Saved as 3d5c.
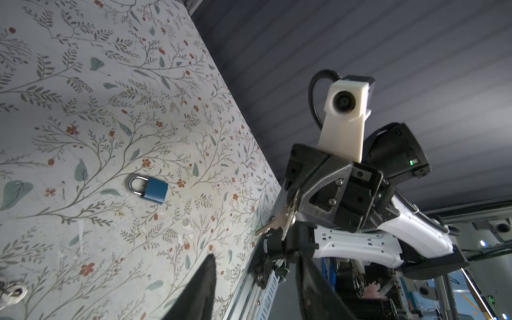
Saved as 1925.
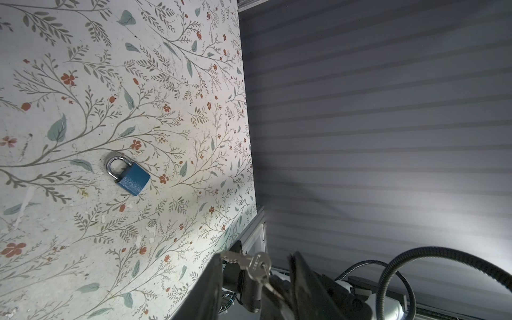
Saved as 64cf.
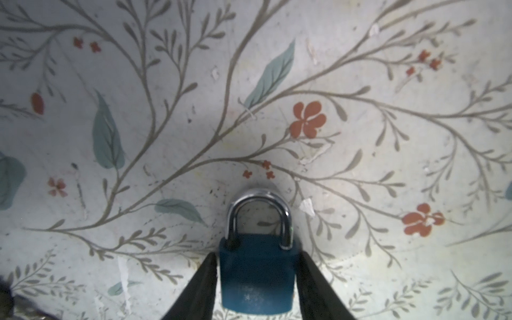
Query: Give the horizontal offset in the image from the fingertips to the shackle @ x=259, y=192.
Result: right 3 millimeters
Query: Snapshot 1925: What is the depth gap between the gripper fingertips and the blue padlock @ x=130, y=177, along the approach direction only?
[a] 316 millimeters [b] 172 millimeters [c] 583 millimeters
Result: [b]
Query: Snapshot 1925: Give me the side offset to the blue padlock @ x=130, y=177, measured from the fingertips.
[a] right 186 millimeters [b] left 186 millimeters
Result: [b]
